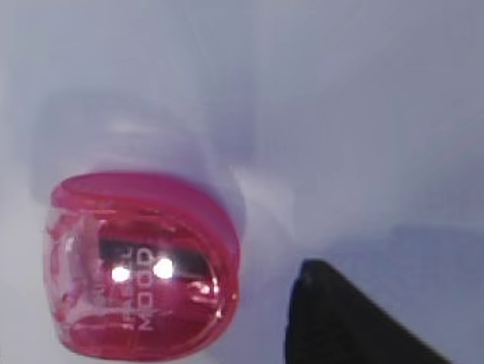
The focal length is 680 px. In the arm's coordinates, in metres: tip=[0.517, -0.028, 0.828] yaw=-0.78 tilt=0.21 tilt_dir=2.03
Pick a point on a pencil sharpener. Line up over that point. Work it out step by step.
Pencil sharpener: at (141, 283)
Going straight down, the gripper lands at: (148, 239)
Offset right in the image ≈ -0.001 m
Offset up in the image ≈ -0.009 m
Image right, in the arm's axes = (cos(yaw), sin(yaw)) = (cos(-0.78), sin(-0.78)) = (0.711, -0.703)
Image up, in the arm's axes = (-sin(yaw), cos(yaw)) = (0.703, 0.711)
Move = offset right * image right + offset up * image up = -0.001 * (0.711, -0.703) + (-0.009) * (0.703, 0.711) = (-0.007, -0.006) m
Target = tip + move = (0.517, -0.028) + (-0.007, -0.006) = (0.510, -0.034) m
Distance to move = sqrt((-0.007)^2 + (-0.006)^2) = 0.009 m
Lined up before moving (within 0.02 m)? 0.009 < 0.02, so yes
